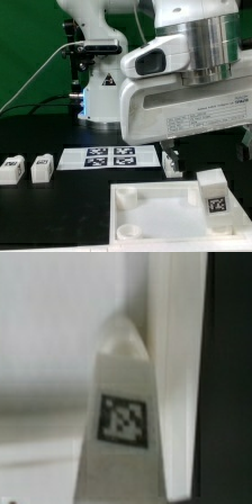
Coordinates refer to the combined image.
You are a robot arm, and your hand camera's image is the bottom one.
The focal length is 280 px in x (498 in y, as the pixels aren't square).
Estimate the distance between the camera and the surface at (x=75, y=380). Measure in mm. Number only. 183
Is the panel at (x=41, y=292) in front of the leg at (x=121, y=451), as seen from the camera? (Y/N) N
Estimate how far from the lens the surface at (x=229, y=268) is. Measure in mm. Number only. 190
